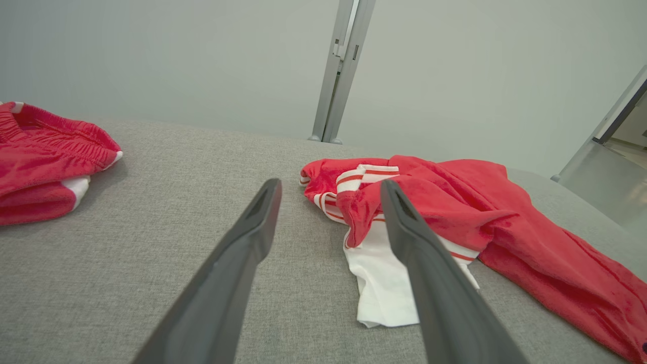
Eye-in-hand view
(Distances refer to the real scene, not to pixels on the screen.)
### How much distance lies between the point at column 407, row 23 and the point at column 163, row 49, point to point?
23.0 in

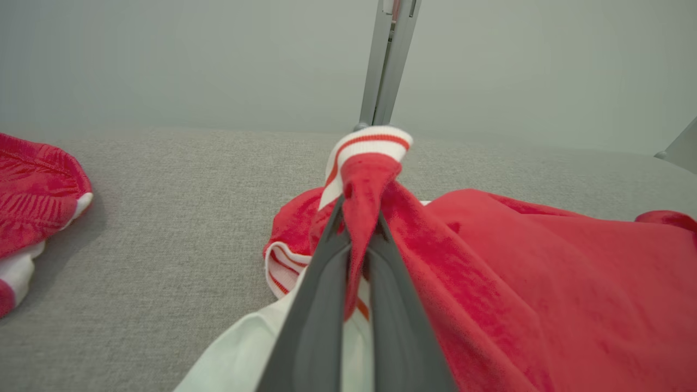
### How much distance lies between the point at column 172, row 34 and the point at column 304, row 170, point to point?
17.4 in

